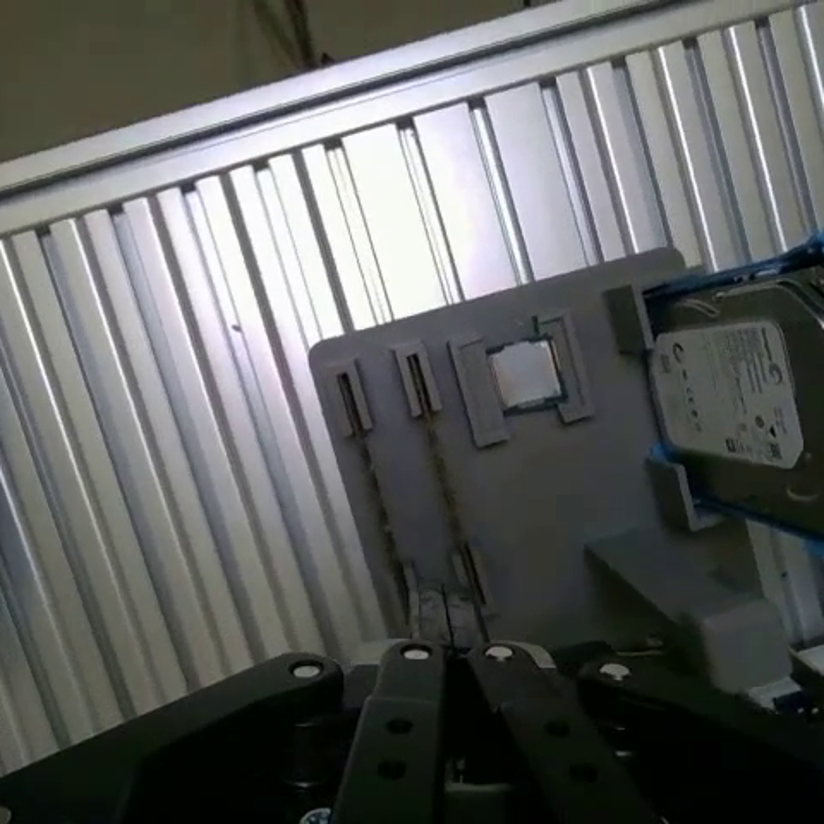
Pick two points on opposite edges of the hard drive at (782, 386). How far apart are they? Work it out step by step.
Actual span ≈ 10.5 cm
Edges: (768, 262), (800, 530)
Apparent span = √((800 - 768)² + (530 - 262)²) = 270 px
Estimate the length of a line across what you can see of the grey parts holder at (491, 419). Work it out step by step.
Actual span ≈ 16.7 cm
Edges: (357, 521), (656, 442)
Apparent span = √((656 - 357)² + (521 - 442)²) = 309 px
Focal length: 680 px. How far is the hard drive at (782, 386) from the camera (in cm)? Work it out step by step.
Distance = focal length · actual span / apparent span = 680 · 10.5 / 270 = 26.4 cm
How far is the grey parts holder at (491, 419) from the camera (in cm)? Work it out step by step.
Distance = focal length · actual span / apparent span = 680 · 16.7 / 309 = 36.8 cm
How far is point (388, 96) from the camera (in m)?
0.35
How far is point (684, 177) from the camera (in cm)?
36.5
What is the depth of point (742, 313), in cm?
26.1
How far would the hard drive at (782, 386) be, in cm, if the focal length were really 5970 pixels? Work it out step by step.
Distance = focal length · actual span / apparent span = 5970 · 10.5 / 270 = 232.2 cm
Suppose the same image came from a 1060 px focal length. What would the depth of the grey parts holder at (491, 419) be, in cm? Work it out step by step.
Distance = focal length · actual span / apparent span = 1060 · 16.7 / 309 = 57.3 cm
